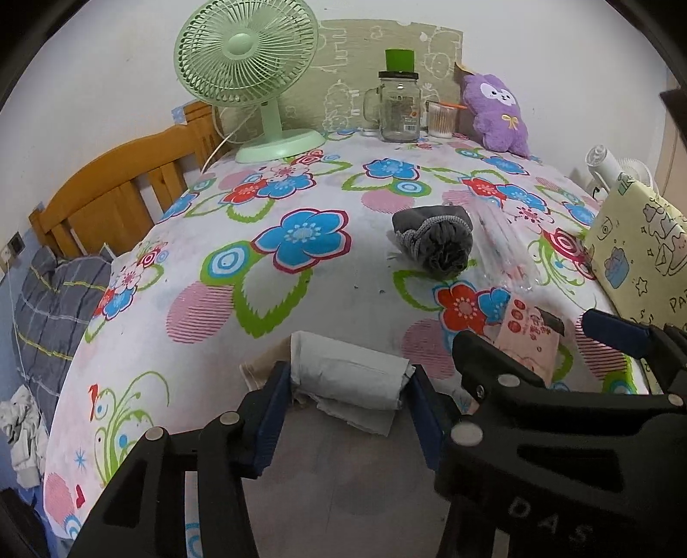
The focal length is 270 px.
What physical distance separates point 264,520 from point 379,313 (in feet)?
0.417

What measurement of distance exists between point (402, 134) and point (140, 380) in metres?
0.499

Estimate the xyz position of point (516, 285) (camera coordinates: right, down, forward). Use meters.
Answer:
(0.123, 0.003, 0.160)

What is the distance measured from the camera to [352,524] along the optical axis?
7.3 cm

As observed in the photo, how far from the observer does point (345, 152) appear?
39.6cm

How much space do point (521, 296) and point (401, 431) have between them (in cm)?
12.4

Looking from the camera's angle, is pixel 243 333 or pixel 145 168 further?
pixel 145 168

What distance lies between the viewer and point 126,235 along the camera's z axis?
0.612 metres

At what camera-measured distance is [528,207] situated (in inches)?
9.79

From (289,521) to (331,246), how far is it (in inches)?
7.18

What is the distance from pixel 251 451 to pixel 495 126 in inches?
23.27

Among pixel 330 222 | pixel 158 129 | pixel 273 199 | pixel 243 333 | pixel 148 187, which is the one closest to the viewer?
pixel 243 333

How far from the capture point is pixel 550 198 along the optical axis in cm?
27.4

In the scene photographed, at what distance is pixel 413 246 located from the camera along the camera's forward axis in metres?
0.165

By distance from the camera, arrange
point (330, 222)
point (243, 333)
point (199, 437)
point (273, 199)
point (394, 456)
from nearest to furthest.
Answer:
1. point (199, 437)
2. point (394, 456)
3. point (243, 333)
4. point (330, 222)
5. point (273, 199)

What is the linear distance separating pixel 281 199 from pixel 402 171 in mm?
158

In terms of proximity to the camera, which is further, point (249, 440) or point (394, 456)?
point (394, 456)

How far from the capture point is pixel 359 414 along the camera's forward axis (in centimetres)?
10.5

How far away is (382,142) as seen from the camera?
0.439 metres

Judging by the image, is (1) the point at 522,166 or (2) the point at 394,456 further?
(1) the point at 522,166

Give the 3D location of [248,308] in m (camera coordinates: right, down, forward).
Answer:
(-0.062, 0.018, 0.165)

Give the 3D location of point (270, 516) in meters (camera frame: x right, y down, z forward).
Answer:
(-0.032, 0.099, 0.075)

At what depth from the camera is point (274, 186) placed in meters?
0.311
